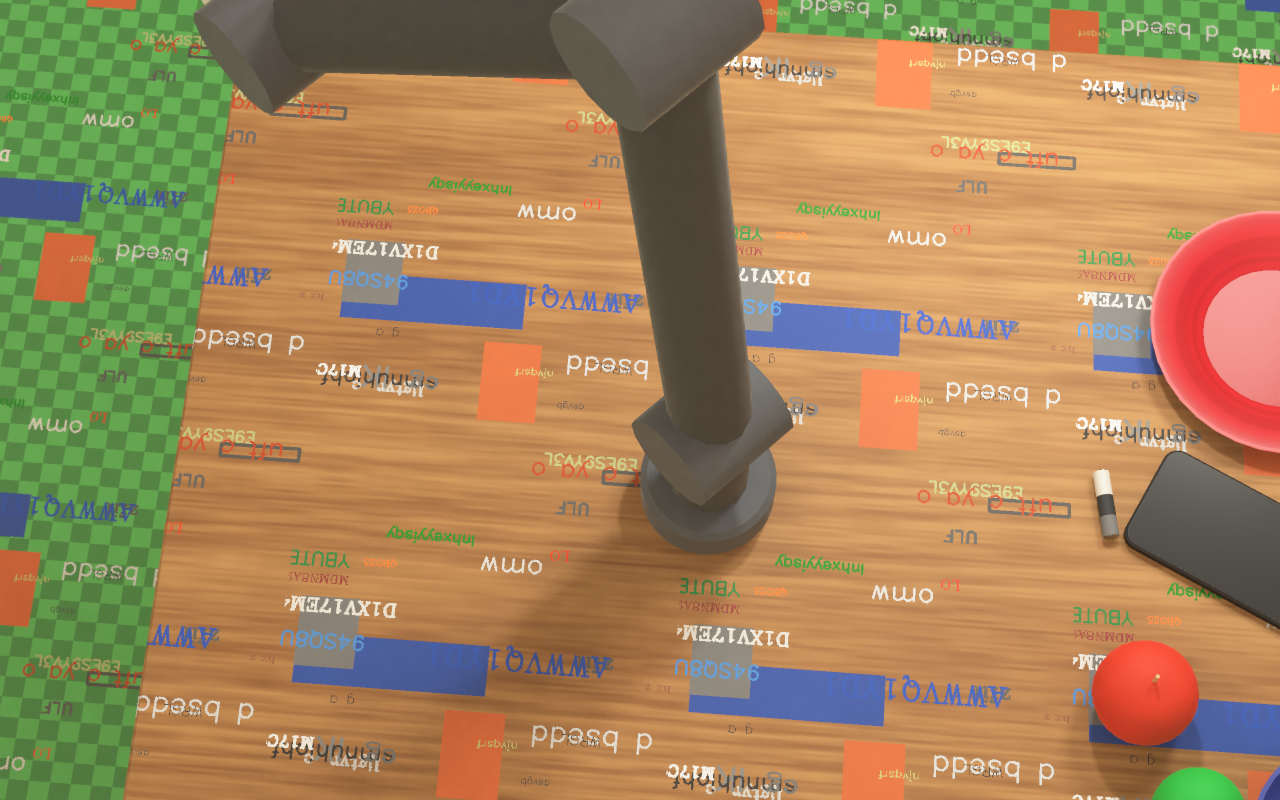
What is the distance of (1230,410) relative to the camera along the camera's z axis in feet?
5.183

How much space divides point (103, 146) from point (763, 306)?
41.64 inches

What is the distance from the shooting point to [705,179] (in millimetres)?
1174

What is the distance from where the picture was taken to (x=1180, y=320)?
5.257 feet

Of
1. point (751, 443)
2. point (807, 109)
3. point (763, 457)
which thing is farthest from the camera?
point (807, 109)

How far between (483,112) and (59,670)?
0.855 metres

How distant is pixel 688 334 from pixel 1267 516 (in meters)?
0.464

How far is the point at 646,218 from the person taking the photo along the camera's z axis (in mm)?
1208

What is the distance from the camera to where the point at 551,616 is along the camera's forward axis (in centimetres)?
154.3

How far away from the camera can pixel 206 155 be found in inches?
96.51

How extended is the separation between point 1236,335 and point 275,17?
2.271 feet

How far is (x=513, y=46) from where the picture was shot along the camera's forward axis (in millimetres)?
1131

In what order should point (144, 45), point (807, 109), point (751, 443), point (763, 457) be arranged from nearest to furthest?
point (751, 443)
point (763, 457)
point (807, 109)
point (144, 45)

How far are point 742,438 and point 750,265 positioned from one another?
0.228 m

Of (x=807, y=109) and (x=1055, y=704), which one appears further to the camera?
(x=807, y=109)

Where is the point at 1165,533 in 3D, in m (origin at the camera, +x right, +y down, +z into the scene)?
(0.333, 0.085, 1.553)

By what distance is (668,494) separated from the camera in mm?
1535

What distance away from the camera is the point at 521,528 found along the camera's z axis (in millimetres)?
1563

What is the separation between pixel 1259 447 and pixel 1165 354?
0.278ft

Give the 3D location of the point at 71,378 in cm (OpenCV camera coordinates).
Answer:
(-54.8, -2.1, 236.5)

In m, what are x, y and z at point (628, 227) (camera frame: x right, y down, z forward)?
(-0.008, -0.115, 1.639)

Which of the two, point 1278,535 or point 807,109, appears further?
point 807,109

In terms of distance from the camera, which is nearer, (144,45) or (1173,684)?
(1173,684)
